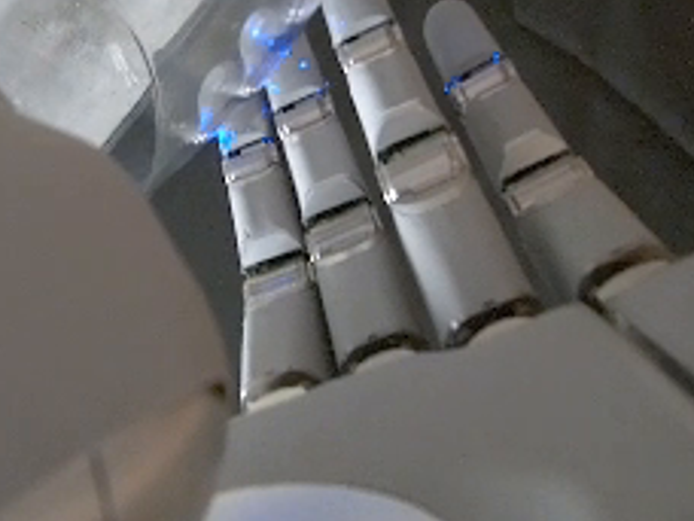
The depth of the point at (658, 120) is 49.7 centimetres.
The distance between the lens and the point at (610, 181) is 50.7 centimetres.
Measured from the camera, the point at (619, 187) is 50.1 centimetres away.
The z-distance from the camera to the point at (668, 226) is 47.4 centimetres.
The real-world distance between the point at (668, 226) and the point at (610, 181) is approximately 5.1 centimetres.
